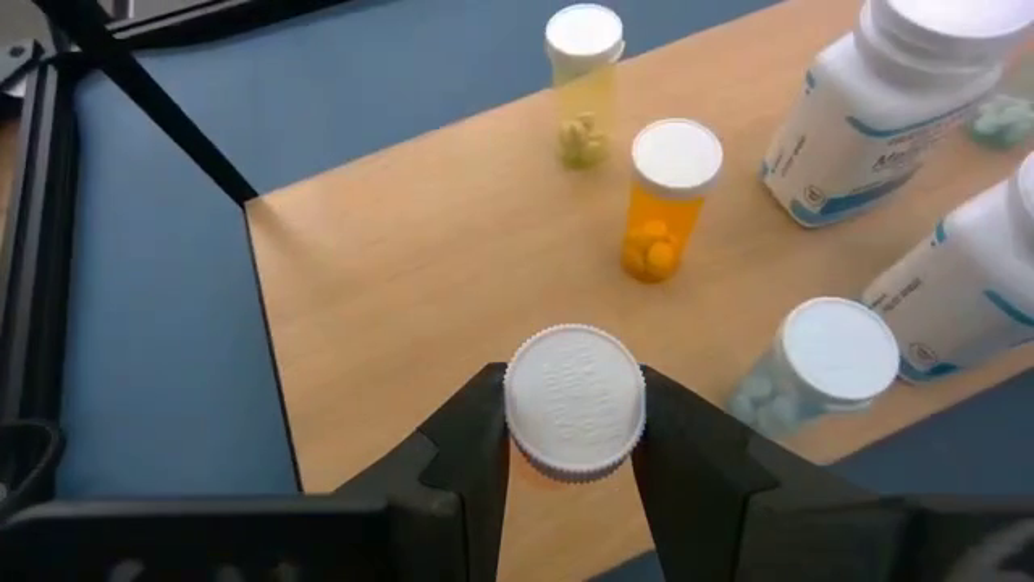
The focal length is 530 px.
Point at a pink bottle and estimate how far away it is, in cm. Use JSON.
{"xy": [577, 401], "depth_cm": 9.0}
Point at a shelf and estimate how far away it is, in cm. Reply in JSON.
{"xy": [406, 307], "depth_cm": 20.7}
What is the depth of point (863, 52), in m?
0.15
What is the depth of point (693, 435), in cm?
7.3
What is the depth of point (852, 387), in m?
0.12
